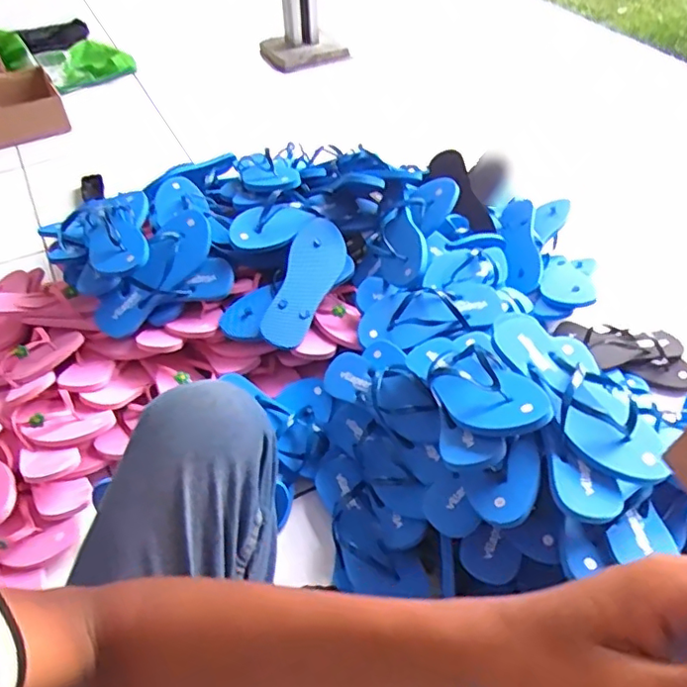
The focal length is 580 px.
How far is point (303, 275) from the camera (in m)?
0.926
